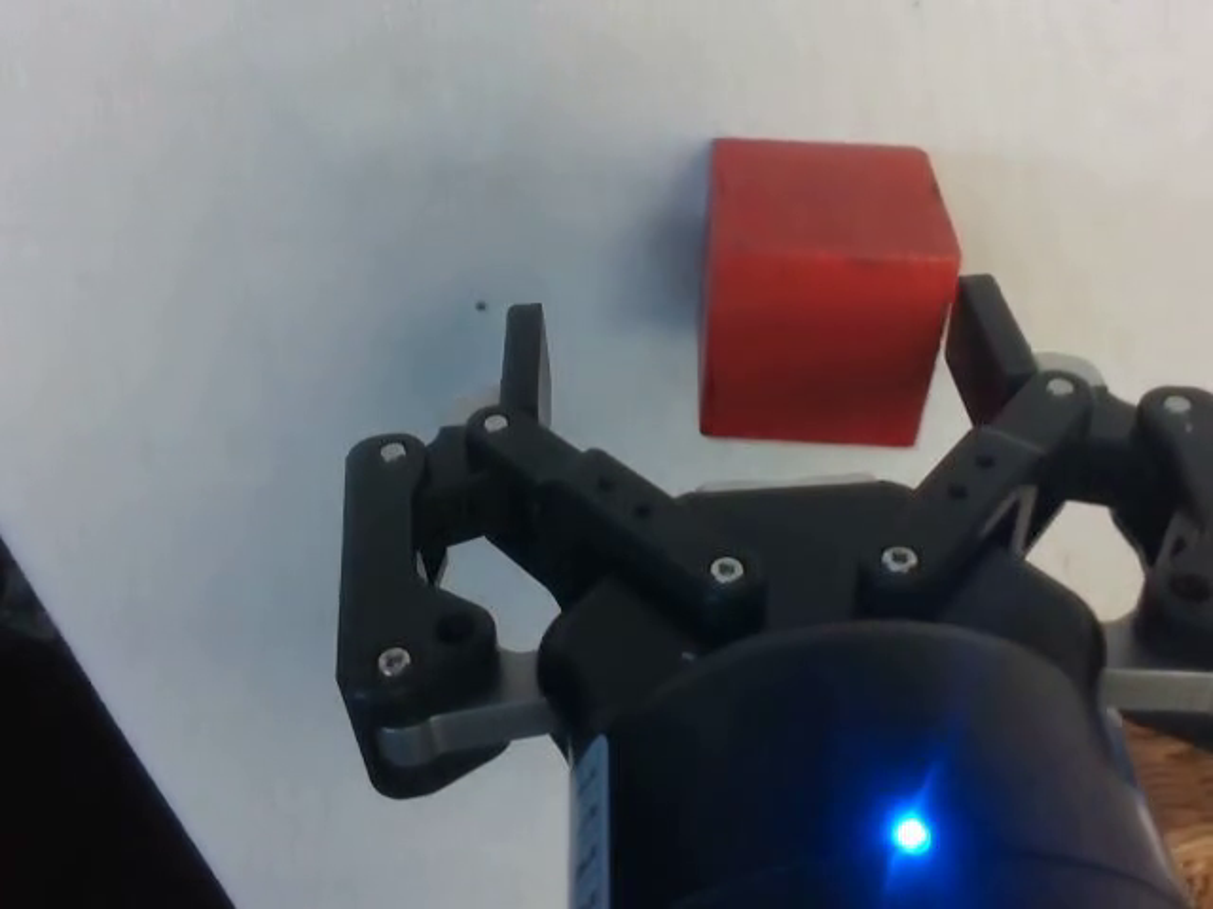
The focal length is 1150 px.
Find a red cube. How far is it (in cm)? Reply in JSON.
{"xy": [831, 241], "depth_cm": 21.9}
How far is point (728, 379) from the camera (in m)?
0.235
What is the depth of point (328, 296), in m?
0.298
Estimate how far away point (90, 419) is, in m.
0.331
